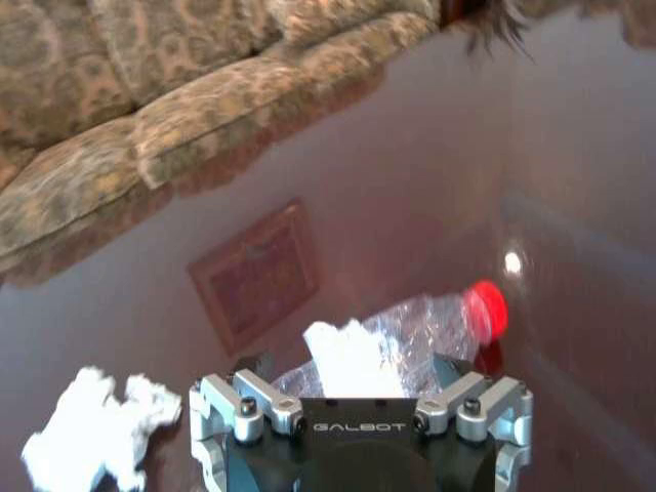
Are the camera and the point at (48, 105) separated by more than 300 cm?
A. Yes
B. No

B

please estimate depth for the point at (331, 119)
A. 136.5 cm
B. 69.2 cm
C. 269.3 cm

B

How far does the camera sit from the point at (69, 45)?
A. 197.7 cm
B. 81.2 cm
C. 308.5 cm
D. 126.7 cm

D

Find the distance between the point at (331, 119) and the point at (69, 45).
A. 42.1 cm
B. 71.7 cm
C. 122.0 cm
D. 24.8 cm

C

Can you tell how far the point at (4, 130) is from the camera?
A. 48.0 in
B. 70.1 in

A

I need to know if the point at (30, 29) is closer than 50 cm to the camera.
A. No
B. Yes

A

